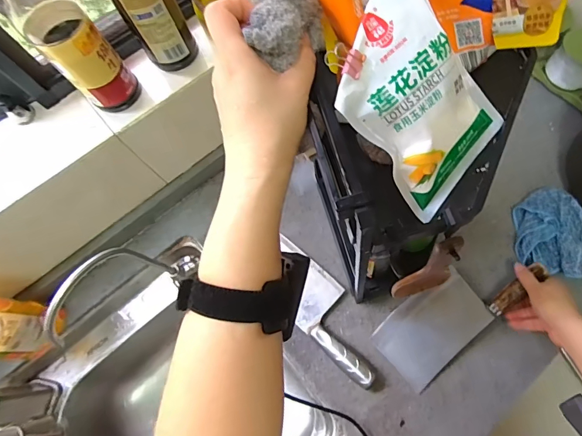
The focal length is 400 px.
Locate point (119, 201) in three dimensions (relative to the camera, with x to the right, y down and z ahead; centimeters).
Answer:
(-29.1, -3.0, 73.8)

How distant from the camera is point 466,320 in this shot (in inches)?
22.38

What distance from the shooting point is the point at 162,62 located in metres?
0.541

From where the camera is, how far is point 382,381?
576mm

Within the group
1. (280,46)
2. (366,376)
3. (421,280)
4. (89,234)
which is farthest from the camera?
(89,234)

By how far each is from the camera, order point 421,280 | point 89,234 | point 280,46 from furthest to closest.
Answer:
point 89,234, point 421,280, point 280,46

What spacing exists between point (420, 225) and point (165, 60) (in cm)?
41.2

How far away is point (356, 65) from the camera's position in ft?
0.905

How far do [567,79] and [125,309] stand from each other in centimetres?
87.4

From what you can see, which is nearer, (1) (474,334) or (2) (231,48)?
(2) (231,48)

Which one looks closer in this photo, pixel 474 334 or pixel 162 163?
pixel 474 334

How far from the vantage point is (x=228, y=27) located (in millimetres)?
266

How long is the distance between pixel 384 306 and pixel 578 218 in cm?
33.9

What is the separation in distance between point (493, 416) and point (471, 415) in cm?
3.0

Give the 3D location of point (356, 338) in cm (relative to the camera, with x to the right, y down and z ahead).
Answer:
(10.4, 18.1, 59.9)

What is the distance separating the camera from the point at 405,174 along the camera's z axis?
30.5 cm

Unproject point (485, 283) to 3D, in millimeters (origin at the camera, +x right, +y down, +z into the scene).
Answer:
(310, 104, 595)

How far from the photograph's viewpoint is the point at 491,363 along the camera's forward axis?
55.5cm

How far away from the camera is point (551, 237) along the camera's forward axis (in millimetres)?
580

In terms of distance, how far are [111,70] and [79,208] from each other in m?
0.270

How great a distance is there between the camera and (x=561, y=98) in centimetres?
66.7

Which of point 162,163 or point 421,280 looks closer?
point 421,280

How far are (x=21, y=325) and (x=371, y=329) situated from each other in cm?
49.4
